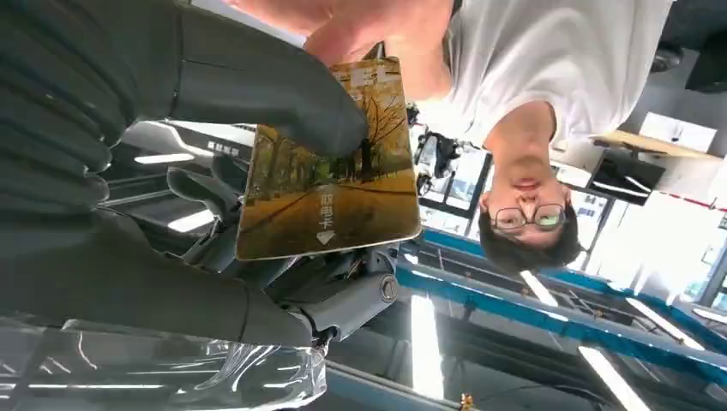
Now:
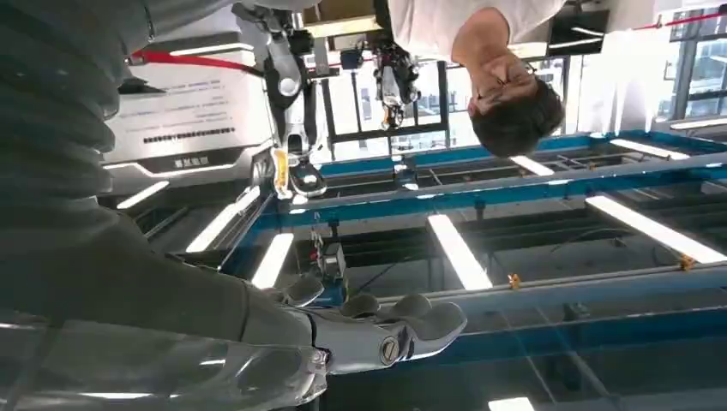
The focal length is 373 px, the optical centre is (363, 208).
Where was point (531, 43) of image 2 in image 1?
[576, 168]
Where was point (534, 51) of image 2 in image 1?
[576, 178]
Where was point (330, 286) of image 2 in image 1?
hidden
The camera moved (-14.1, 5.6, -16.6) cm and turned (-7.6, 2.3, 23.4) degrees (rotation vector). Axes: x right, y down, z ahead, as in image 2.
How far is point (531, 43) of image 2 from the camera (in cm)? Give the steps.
Match in image 1: (576, 168)
Lens distortion: small
Corrected for the turn = (576, 168) rotated by (7.6, -2.3, -23.4) degrees = (521, 39)
Shift in x = 521 - 531 = -10 px
Pixels from centre = 521 - 363 = 158 px
Depth = (focal length * move right - pixels from centre * move ahead) / shift = (373 * (-14.1) - 158 * (-16.6)) / (-10) = (-5259.3 - (-2622.8)) / (-10) = -2636.5 / (-10) = 263.6 cm
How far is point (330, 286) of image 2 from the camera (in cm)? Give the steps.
Match in image 1: hidden, so can't triangulate
Depth ≈ 239.1 cm
